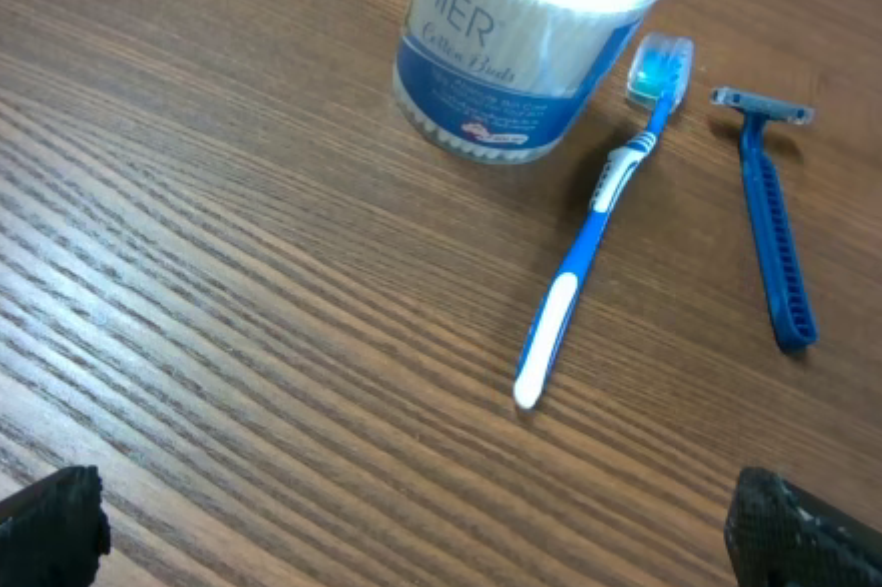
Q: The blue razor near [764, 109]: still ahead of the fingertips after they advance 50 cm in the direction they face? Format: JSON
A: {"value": false}
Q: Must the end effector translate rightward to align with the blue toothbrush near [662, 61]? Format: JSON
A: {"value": true}
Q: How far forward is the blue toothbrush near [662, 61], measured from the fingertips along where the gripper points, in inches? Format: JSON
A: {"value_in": 8.8}
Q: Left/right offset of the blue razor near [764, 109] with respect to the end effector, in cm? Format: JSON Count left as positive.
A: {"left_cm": -14.5}
